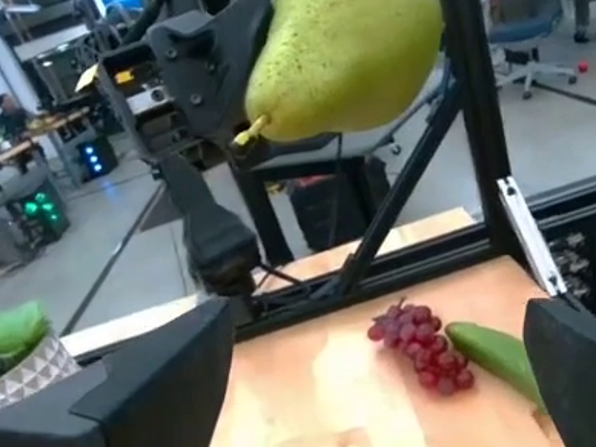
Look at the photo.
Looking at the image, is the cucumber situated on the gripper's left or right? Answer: right
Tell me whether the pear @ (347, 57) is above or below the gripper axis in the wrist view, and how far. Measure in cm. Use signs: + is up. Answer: 5.7
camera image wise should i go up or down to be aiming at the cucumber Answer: down
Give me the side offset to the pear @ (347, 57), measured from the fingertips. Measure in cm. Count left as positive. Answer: 0.5
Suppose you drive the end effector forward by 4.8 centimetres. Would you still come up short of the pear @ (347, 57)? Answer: Yes
